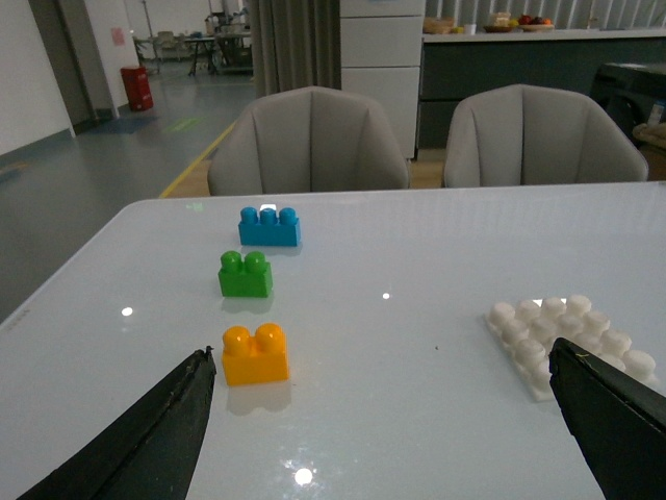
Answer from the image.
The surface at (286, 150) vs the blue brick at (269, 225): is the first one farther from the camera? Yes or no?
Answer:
Yes
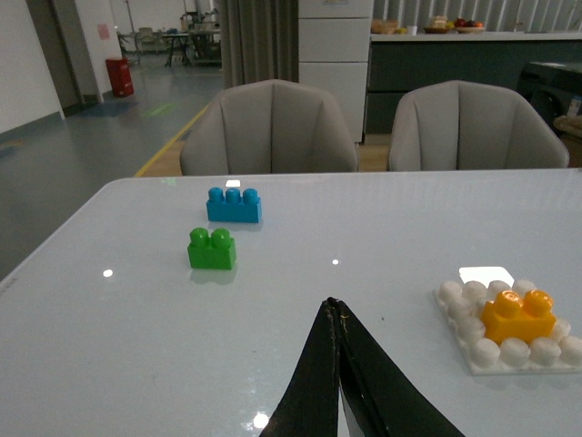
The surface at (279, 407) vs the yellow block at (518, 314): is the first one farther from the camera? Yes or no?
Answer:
No
